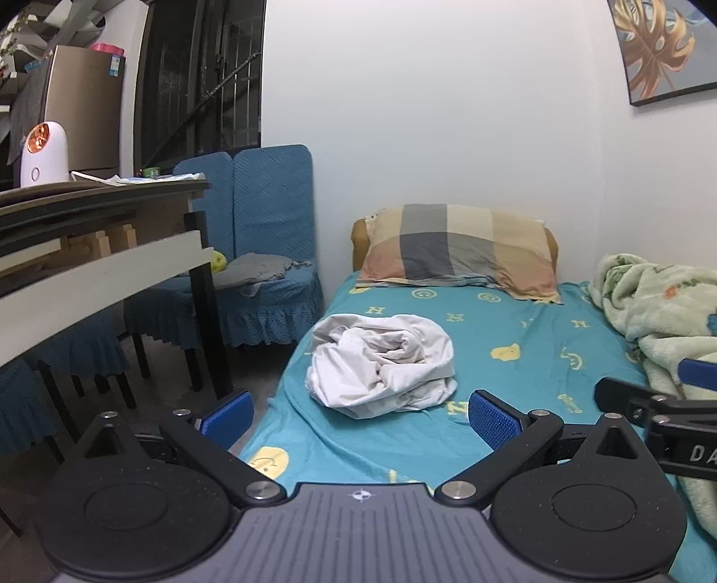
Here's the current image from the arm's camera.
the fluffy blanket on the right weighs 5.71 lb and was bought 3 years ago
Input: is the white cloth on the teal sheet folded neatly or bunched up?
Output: bunched up
Input: Give me the range from the camera to the table at (101, 221).
Output: Estimated at 48.1 cm.
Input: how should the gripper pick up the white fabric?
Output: pinch a raised fold near the top and lift slowly so it doesn't drag the sheet underneath.
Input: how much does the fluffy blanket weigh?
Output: 5.71 lb
Input: The white garment at (381, 363) is less than 25 cm from camera, true?
Output: Nope
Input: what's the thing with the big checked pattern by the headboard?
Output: it's a pillow.
